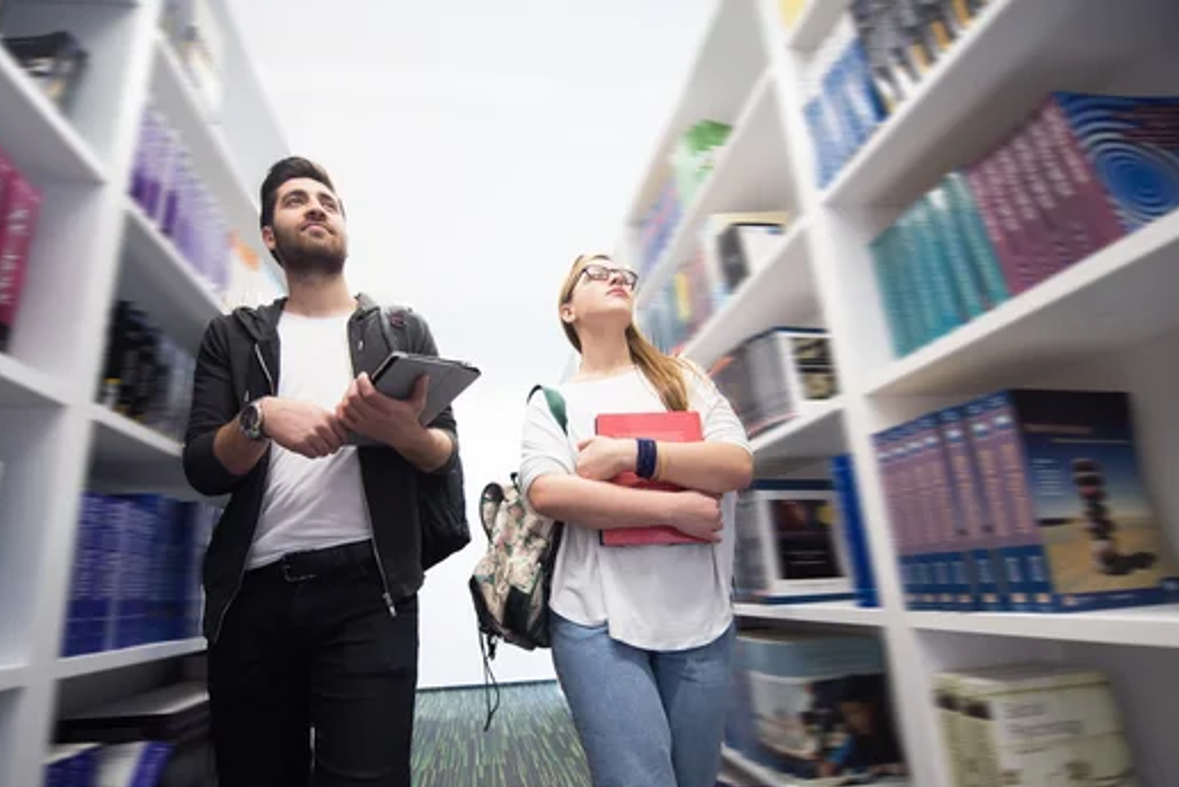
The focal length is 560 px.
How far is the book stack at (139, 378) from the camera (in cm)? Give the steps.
Edge pixels: (118, 300), (179, 439)
Actual span ≈ 32.6 cm
Span in the image = √((179 − 118)² + (439 − 300)²) = 152 px
Distance = focal length × actual span / span in the image = 560 × 32.6 / 152 = 120.1 cm
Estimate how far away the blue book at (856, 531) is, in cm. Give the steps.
Edge pixels: (838, 454), (870, 607)
Actual span ≈ 32.9 cm
Span in the image = √((870 − 838)² + (607 − 454)²) = 156 px
Distance = focal length × actual span / span in the image = 560 × 32.9 / 156 = 118.1 cm
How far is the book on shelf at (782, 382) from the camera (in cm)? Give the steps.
Edge pixels: (721, 392), (828, 336)
Actual span ≈ 30.3 cm
Span in the image = √((828 − 721)² + (392 − 336)²) = 121 px
Distance = focal length × actual span / span in the image = 560 × 30.3 / 121 = 140.2 cm
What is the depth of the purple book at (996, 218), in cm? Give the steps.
Edge pixels: (978, 163), (1025, 290)
Actual span ≈ 20.3 cm
Span in the image = √((1025 − 978)² + (290 − 163)²) = 135 px
Distance = focal length × actual span / span in the image = 560 × 20.3 / 135 = 84.2 cm
